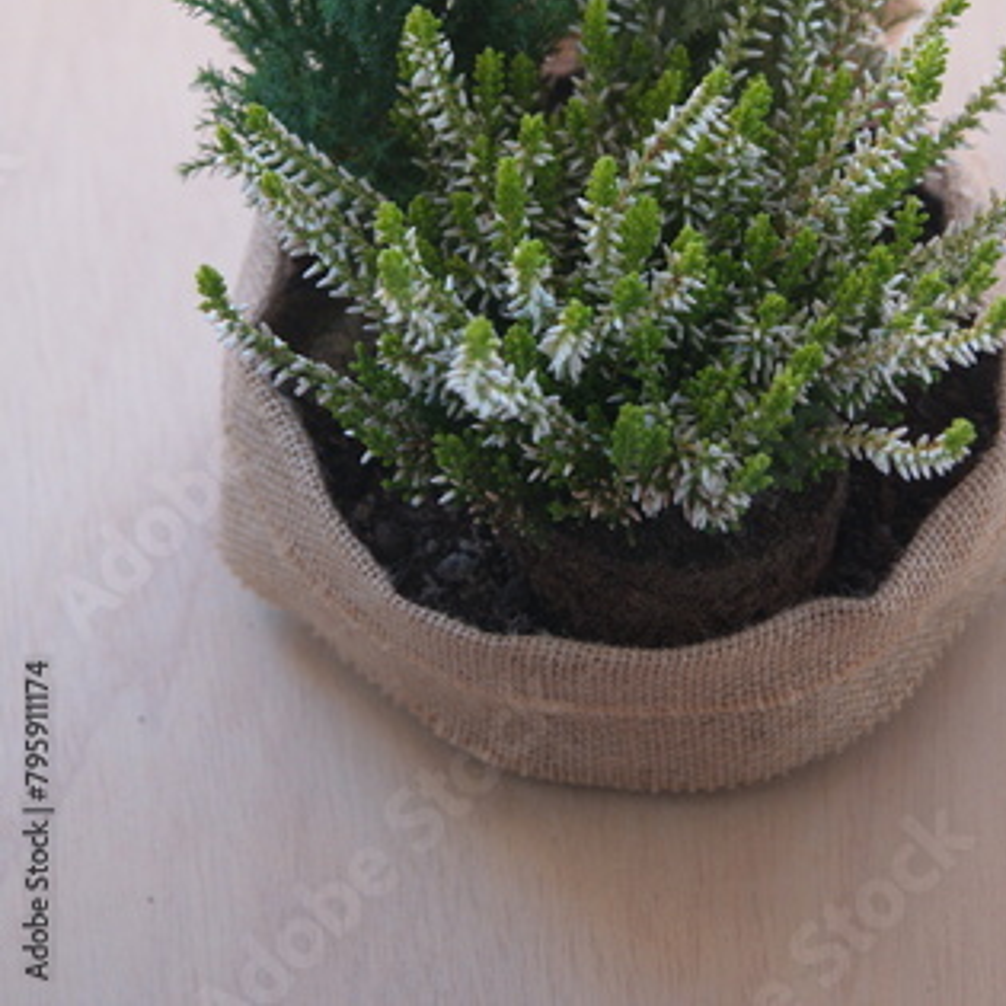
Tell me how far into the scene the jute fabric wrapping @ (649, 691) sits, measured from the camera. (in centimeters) 85.2 centimeters
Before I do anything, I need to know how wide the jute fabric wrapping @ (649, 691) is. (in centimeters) 19.1 centimeters
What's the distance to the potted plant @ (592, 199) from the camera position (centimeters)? 79.6 centimeters
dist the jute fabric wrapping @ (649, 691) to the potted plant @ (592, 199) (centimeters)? 13.6 centimeters
